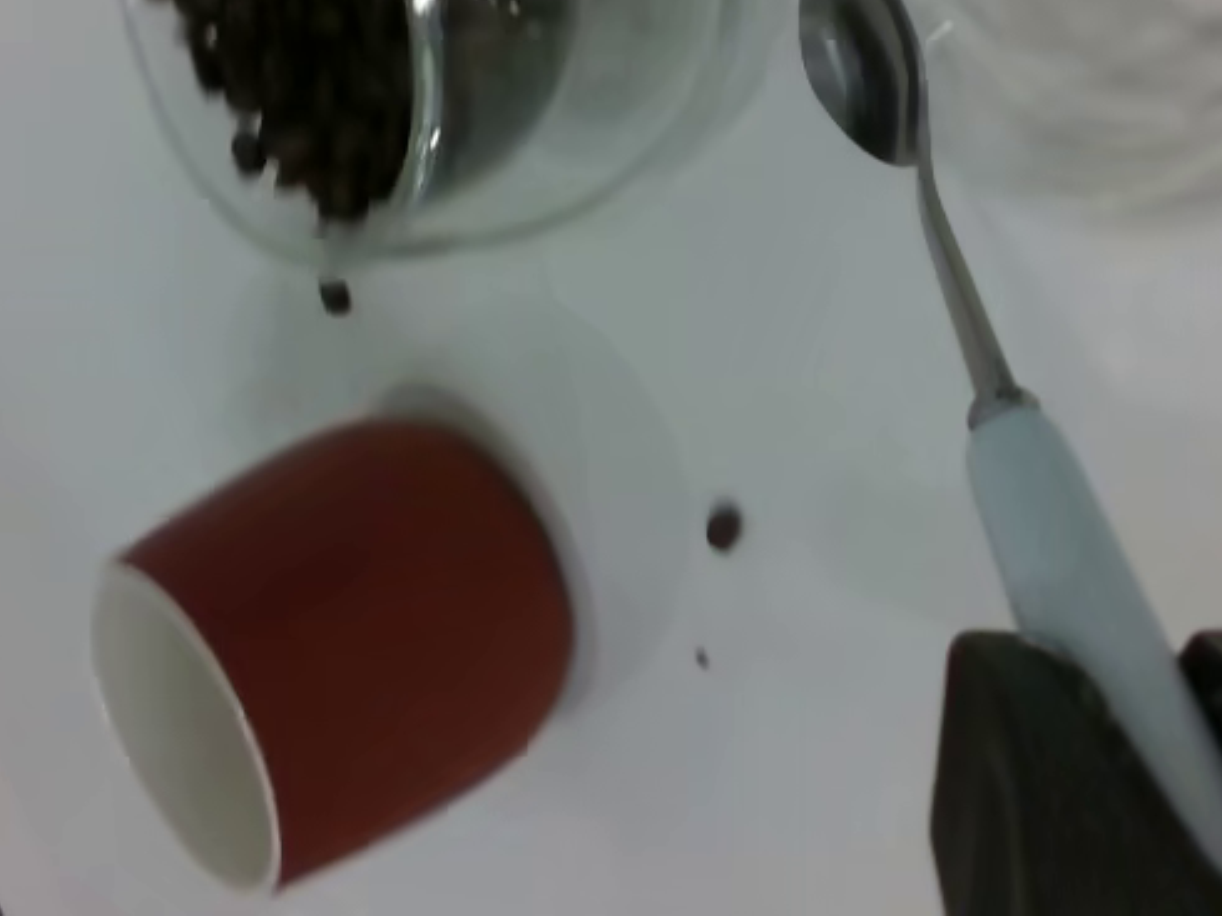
> Printed on a clear overhead transparency and flipped over, which side of the handle would the red cup show up on, left or right?
A) left B) right
B
> Packing a shelf left to right in the order shown in the photo, does the handle go in before or after the red cup?
A) before B) after
B
> Would `dist(the handle) > dist(the red cup)` evaluate to true, with dist measured from the camera?
A) yes B) no
B
> Would a stick that only spans the distance from the camera to the handle be long enough to touch the red cup from the camera?
A) yes B) no
B
